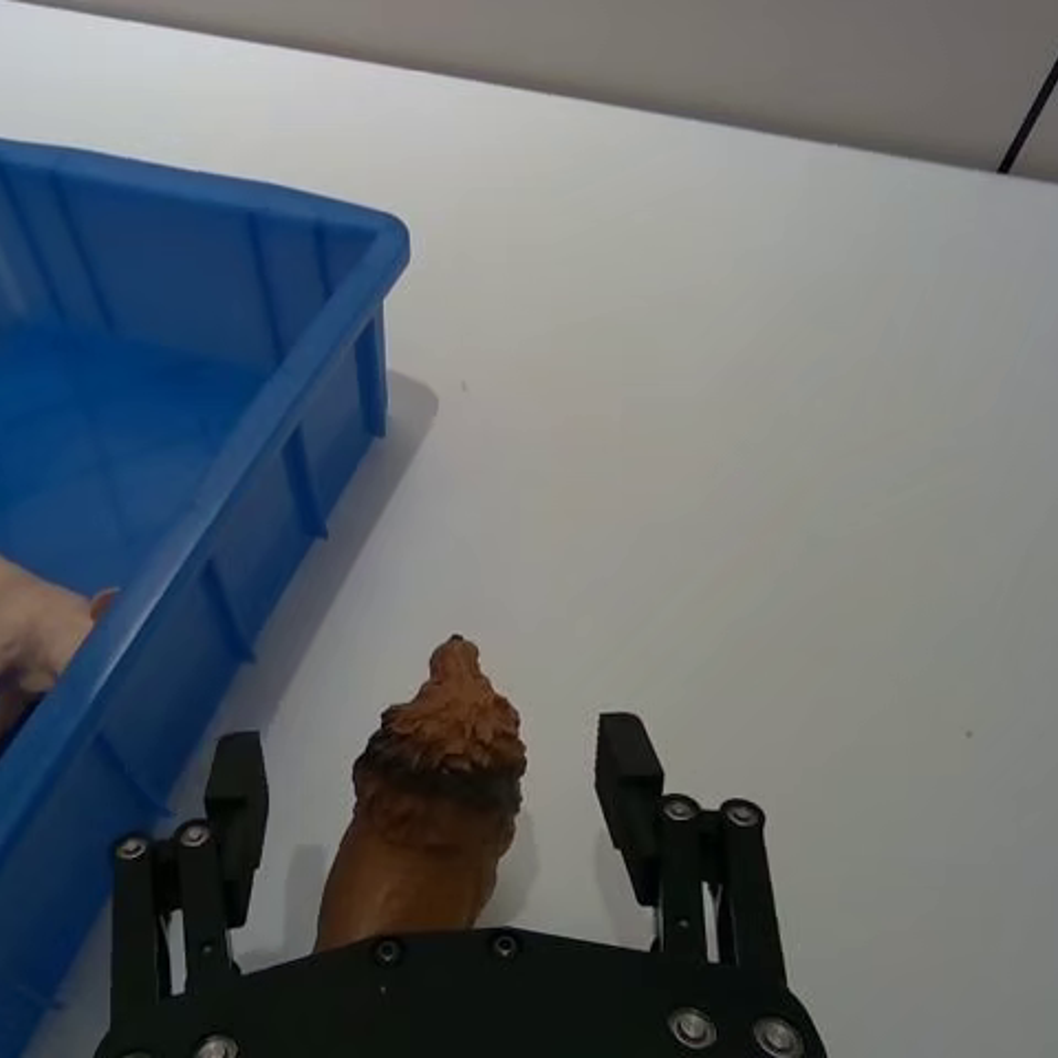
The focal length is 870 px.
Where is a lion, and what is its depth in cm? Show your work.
Position in the image: (430, 801)
Edge pixels: (353, 785), (514, 824)
Apparent size = √((514 - 353)² + (824 - 785)²) = 166 px
Actual size ≈ 3.1 cm
Depth = focal length × actual size / apparent size = 870 × 3.1 / 166 = 16.2 cm
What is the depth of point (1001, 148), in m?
0.376
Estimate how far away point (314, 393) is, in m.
0.220
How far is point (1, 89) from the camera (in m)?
0.471
